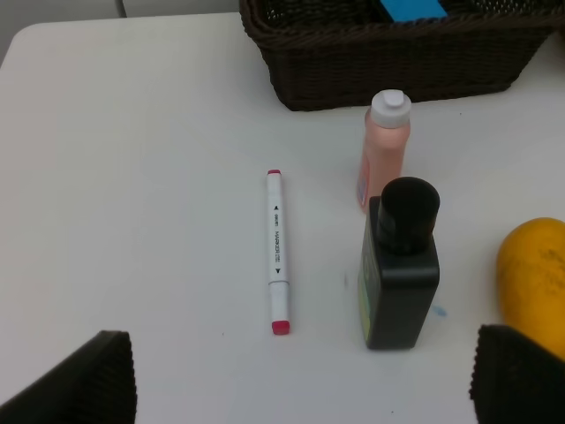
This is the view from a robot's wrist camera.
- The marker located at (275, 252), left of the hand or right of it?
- left
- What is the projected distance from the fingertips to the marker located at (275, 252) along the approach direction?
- 26.8 cm
